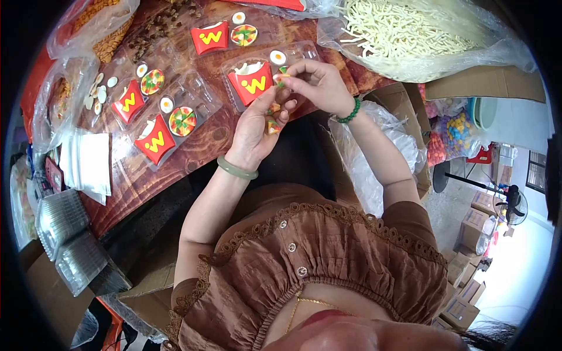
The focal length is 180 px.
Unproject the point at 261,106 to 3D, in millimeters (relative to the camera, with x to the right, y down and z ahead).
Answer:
(-37, -110, 253)

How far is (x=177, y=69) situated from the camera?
0.27 m

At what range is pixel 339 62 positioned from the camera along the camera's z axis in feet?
1.11

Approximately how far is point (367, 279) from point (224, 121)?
348mm

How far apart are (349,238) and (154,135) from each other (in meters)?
0.37

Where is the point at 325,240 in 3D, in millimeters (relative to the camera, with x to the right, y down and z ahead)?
(49, 76, 209)

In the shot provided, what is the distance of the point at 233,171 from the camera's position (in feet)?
0.90

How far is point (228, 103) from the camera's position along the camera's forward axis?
0.31 metres

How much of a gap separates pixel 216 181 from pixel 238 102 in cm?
15.1

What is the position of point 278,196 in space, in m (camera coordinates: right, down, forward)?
(-0.018, 0.040, 0.428)

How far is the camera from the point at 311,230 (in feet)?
0.71

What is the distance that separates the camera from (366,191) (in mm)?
583

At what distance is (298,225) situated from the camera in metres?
0.22

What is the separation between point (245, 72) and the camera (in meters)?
0.30

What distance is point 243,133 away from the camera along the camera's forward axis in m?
0.25
